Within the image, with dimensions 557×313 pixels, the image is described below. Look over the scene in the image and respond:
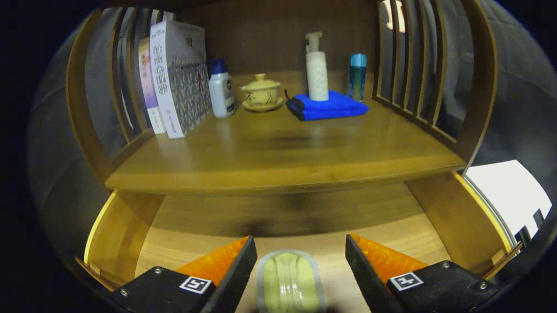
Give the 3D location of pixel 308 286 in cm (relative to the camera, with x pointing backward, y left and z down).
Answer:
(-16.5, -2.9, 17.2)

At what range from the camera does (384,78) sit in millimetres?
387

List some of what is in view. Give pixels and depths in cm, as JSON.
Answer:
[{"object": "open drawer", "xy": [183, 227], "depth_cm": 26.7}, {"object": "table", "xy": [281, 176], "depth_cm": 19.1}]

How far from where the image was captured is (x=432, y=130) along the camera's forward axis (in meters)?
0.238

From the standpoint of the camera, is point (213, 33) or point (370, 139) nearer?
point (370, 139)

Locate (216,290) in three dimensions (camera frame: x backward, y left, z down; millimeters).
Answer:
(-66, 34, 76)

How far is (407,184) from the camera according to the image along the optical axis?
296mm

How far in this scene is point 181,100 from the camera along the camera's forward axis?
0.282 metres

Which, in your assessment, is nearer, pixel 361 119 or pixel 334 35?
pixel 361 119

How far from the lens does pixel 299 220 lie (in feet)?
0.884

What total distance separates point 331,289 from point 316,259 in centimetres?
5.3

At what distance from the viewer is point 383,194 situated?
11.49 inches

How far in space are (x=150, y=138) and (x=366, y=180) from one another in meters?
0.385

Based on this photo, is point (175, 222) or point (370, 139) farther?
point (175, 222)

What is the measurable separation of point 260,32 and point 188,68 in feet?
0.683

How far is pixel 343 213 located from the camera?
27.0 cm

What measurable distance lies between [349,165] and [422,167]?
96mm

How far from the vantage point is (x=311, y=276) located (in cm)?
17.8
